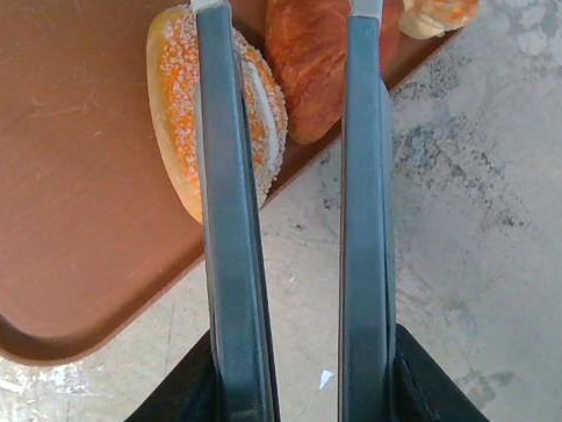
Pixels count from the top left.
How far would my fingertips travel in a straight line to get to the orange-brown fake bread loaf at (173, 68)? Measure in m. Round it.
0.15 m away.

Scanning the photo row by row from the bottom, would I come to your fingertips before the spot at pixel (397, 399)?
No.

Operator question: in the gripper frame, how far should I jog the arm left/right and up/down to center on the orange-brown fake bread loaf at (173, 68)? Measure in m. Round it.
The gripper should go 0.06 m to the left and 0.03 m up.

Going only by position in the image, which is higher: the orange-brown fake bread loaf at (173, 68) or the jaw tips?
The orange-brown fake bread loaf at (173, 68) is higher in the image.

